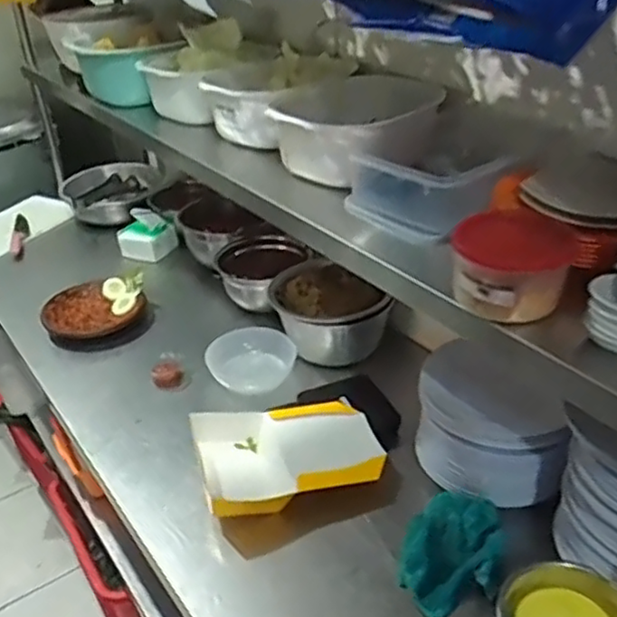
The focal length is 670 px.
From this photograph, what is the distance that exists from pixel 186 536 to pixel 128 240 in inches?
36.65

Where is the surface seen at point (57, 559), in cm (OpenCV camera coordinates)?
(-76.4, 76.4, 200.2)

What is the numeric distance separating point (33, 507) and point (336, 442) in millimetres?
1526

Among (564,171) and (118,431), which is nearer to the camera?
(564,171)

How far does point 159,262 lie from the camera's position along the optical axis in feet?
5.467

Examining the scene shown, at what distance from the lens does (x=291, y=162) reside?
38.59 inches

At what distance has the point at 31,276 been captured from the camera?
1703mm

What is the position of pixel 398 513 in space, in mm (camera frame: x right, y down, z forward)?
(124, 283, 915)

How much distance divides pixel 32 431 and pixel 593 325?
1.566m

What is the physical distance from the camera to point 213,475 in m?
0.962

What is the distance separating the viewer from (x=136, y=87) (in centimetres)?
131.7

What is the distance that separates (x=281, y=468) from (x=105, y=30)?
993mm

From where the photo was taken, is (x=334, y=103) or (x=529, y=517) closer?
(x=529, y=517)

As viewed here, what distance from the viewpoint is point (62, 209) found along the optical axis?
1.981 m

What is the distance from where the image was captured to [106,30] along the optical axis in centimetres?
142.1

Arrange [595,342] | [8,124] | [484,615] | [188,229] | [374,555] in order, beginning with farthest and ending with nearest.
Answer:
[8,124]
[188,229]
[374,555]
[484,615]
[595,342]

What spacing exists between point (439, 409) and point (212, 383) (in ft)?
1.515

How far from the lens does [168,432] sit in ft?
3.581

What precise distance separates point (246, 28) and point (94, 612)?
1494 millimetres

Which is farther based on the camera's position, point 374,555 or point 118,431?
point 118,431

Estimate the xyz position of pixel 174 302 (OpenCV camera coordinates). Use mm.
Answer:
(-302, -12, 1511)

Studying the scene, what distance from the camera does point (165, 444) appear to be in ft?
3.490

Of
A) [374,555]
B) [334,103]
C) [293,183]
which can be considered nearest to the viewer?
[374,555]
